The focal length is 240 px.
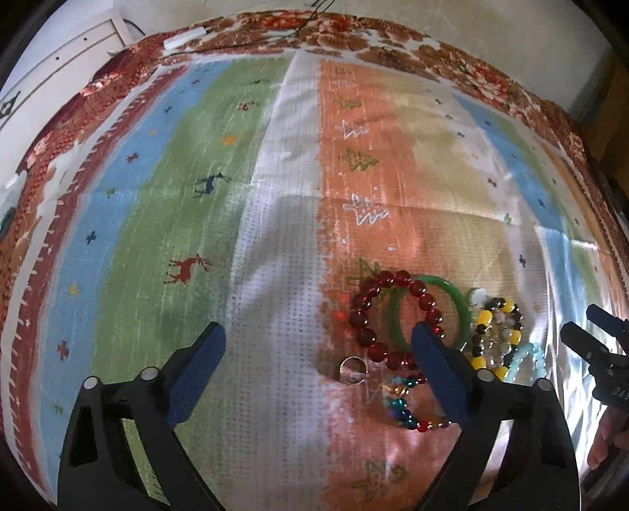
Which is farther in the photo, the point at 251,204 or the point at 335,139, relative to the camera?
the point at 335,139

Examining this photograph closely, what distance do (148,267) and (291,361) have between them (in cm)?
12.8

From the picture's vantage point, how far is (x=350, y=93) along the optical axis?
306 millimetres

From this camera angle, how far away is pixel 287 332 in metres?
0.15

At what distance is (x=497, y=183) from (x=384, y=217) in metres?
0.21

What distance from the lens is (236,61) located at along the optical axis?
0.35m

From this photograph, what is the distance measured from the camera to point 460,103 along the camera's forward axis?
1.243 feet

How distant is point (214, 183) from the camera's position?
196 mm

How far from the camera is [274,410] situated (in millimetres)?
124

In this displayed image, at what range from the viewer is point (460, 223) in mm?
211

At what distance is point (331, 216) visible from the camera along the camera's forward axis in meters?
0.20

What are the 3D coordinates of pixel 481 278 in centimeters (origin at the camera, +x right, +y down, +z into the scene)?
(15.1, 1.7, 18.7)

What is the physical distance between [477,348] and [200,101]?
0.44m

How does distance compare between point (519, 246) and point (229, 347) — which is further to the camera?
point (519, 246)

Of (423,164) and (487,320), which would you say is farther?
(423,164)

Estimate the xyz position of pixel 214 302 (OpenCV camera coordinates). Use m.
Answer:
(-0.070, 0.029, 0.150)

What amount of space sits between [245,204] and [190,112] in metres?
0.21

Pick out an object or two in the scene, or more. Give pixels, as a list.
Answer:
- red bead bracelet (393, 318)
